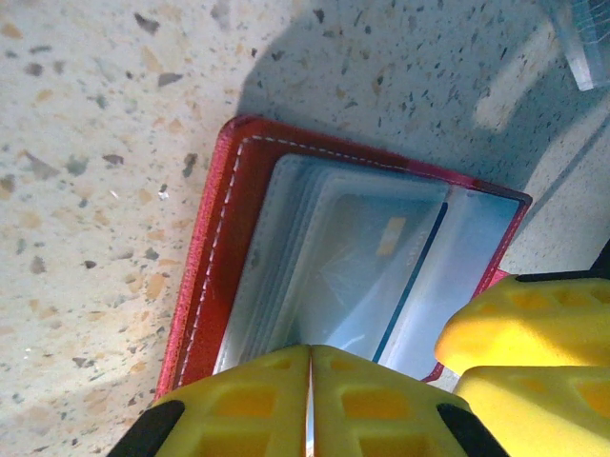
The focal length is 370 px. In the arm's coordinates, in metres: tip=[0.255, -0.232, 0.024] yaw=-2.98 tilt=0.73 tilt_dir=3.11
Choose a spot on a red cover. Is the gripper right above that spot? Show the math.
Red cover: pixel (251, 143)
Where the gripper would land: (275, 329)
Offset right in the picture ≈ -0.006 m
Offset up in the picture ≈ 0.058 m
Picture right, in the arm's axes = (cos(yaw), sin(yaw)) = (cos(-2.98), sin(-2.98)) = (-0.987, -0.161)
Picture up, in the arm's axes = (-sin(yaw), cos(yaw)) = (0.161, -0.987)
Move = offset right × picture right + offset up × picture up = -0.006 × (-0.987, -0.161) + 0.058 × (0.161, -0.987) = (0.015, -0.056) m
New position = tip + move = (0.255, -0.232) + (0.015, -0.056) = (0.270, -0.288) m
Distance to move = √(0.015² + (-0.056)²) = 0.058 m
Lined up (within 0.02 m)? 0.058 ≥ 0.02, so no
